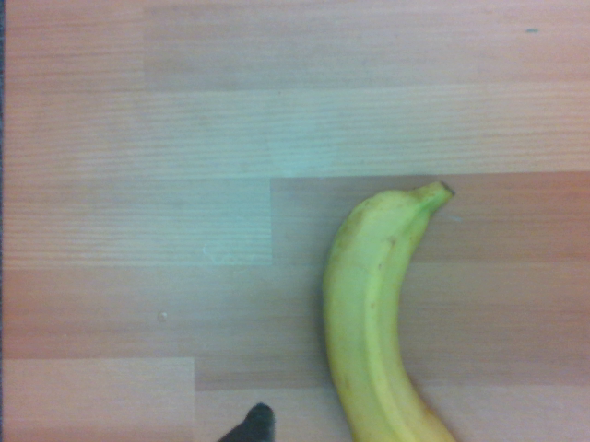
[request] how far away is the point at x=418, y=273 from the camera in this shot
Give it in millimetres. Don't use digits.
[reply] two hundred seventy millimetres
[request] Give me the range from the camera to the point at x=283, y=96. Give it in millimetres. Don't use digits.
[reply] two hundred seventy-eight millimetres
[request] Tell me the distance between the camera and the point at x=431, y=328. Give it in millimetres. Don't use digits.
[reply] two hundred sixty-eight millimetres
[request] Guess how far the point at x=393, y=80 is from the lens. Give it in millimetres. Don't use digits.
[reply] two hundred seventy-six millimetres
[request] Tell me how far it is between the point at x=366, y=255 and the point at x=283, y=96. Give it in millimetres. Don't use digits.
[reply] ninety-five millimetres
